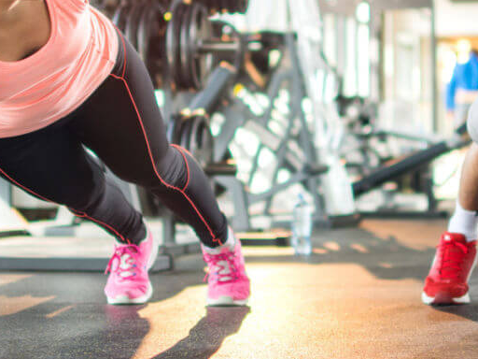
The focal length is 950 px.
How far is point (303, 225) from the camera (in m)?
3.99
